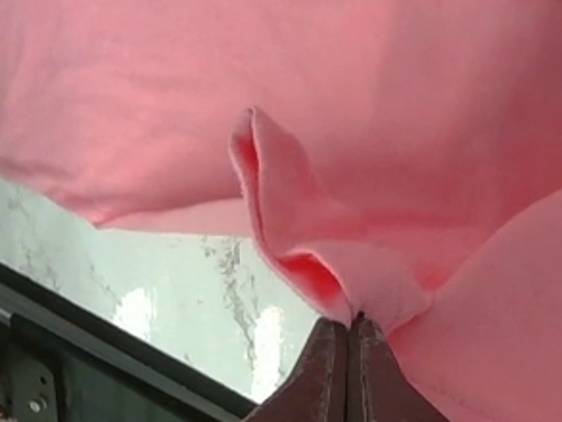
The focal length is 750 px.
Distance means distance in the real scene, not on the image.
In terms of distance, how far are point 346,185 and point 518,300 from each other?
4.75 inches

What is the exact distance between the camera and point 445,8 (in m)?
0.255

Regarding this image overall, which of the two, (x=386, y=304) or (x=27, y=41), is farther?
(x=27, y=41)

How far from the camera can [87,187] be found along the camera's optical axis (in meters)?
0.415

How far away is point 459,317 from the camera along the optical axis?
190 millimetres

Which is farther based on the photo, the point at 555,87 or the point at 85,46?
the point at 85,46

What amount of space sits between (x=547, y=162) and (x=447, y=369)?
4.01 inches

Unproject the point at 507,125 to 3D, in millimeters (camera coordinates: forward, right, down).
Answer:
(257, 79, -30)

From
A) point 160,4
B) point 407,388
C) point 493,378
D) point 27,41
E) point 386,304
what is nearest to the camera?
point 407,388

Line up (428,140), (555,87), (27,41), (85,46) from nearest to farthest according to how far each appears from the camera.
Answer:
(555,87), (428,140), (85,46), (27,41)

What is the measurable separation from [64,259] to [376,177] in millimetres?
233

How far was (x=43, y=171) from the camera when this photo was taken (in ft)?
1.424

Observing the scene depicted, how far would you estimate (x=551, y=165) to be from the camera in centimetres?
25.1

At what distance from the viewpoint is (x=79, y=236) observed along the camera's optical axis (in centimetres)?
43.6

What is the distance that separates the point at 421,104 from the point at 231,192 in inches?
4.38

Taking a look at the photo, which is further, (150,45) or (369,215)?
(150,45)

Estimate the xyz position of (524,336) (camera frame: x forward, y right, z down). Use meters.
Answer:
(0.193, 0.065, 0.033)

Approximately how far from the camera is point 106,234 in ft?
1.384

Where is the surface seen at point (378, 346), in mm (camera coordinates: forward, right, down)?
(124, 17, 23)

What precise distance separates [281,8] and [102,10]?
0.336ft

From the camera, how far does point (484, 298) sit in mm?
194

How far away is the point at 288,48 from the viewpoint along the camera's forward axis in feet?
0.989

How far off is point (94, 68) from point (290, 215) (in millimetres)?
229
